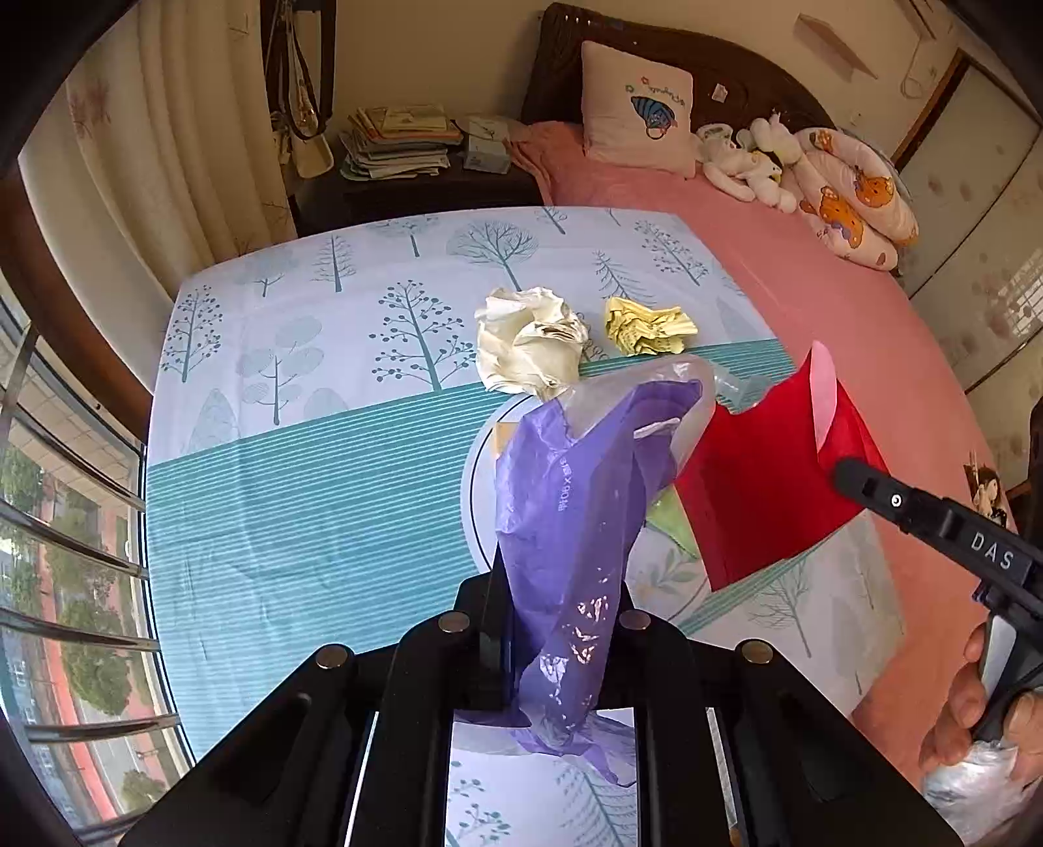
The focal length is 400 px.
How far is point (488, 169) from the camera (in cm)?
75.6
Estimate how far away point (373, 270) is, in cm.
32.8
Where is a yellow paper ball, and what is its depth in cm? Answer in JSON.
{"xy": [645, 325], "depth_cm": 30.8}
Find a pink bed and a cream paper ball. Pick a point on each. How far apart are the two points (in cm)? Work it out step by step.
Pink bed: at (847, 315), depth ≈ 79.2 cm
Cream paper ball: at (527, 346), depth ≈ 26.3 cm
Offset in the image plane ≈ 87.9 cm
Depth offset = 79.2 − 26.3 = 52.9 cm
Total distance = √(offset in the image plane² + depth offset²) = √(87.9² + 52.9²) = 102.6 cm
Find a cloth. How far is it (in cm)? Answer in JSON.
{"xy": [293, 496], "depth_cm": 22.8}
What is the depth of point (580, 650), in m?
0.064
